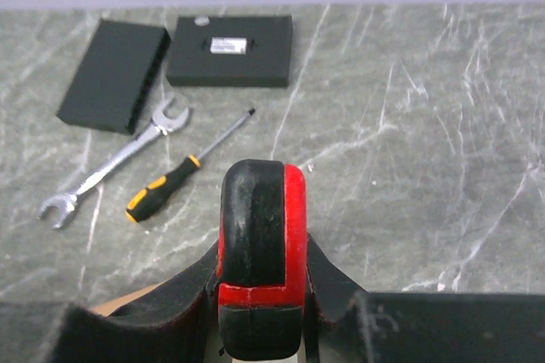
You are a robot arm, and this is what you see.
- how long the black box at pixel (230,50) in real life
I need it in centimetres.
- Maybe 15.8 centimetres.
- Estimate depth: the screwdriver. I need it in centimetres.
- 43.5 centimetres or so.
